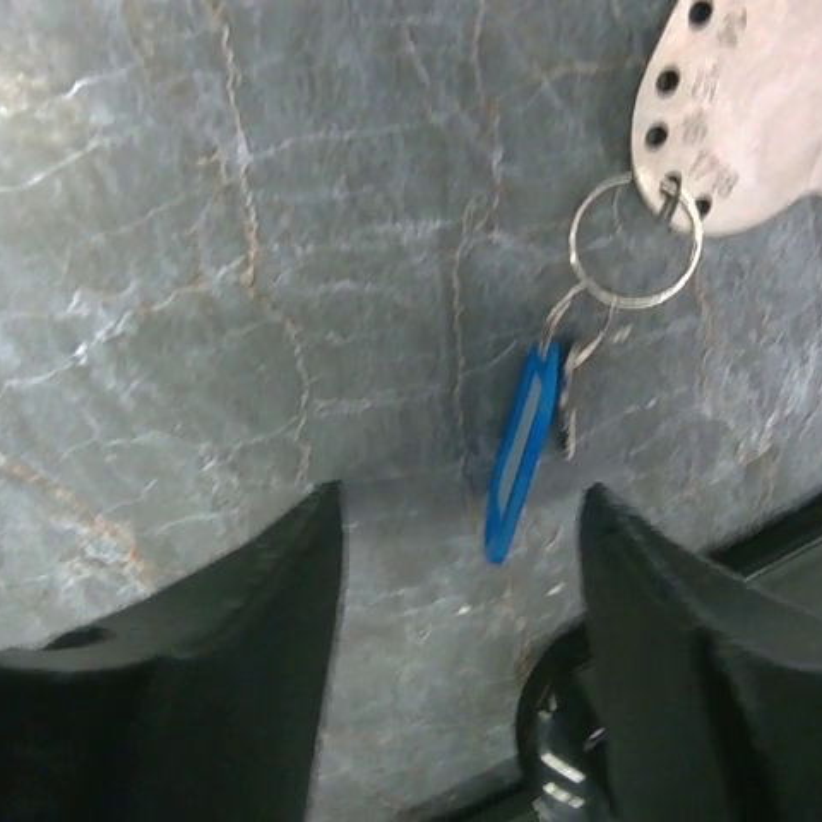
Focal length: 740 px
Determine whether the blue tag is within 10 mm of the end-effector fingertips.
no
